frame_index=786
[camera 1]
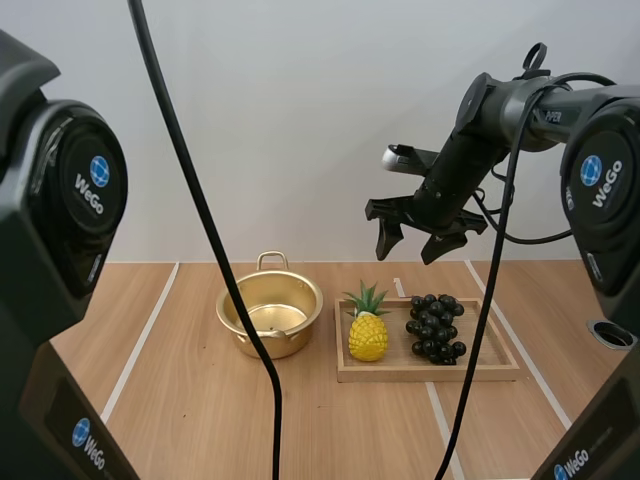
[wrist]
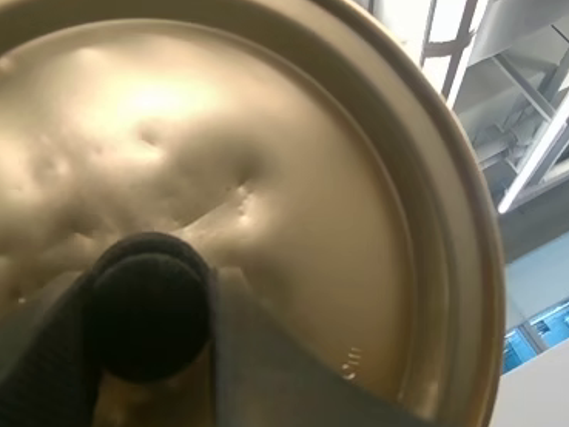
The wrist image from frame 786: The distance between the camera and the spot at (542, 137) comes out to 15.1 ft.
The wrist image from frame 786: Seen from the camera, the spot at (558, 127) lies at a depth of 14.5 ft.
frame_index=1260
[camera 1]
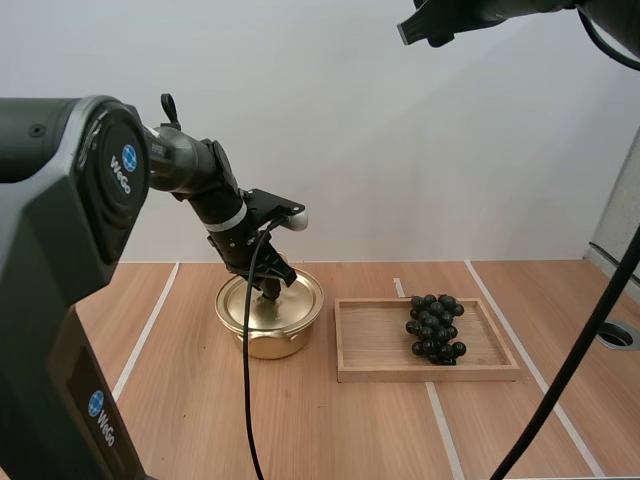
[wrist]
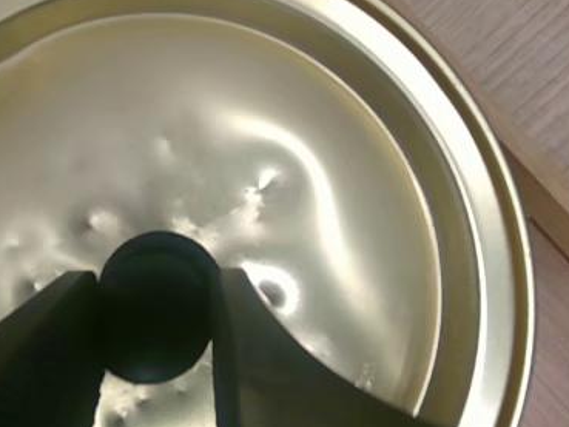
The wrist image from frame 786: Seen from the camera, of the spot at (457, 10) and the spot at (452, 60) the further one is the spot at (452, 60).
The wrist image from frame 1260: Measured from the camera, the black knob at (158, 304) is 0.4 ft away.
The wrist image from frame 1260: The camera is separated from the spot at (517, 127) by 0.7 ft.
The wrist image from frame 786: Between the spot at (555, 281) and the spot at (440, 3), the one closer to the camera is the spot at (440, 3).
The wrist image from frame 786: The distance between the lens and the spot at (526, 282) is 19.7 ft.
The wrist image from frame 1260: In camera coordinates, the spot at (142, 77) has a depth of 0.4 ft.
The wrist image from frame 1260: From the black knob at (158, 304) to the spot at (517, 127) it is 0.4 ft.
